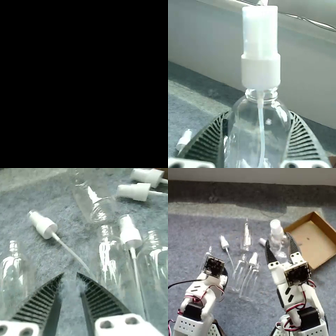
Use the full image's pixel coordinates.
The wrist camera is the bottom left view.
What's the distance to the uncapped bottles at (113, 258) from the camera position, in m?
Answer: roughly 0.19 m
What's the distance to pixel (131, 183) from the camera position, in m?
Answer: roughly 0.24 m
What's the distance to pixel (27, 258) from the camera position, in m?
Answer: roughly 0.20 m
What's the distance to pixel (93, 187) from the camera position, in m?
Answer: roughly 0.24 m
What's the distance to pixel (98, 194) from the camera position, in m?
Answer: roughly 0.24 m
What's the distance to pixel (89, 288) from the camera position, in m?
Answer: roughly 0.11 m
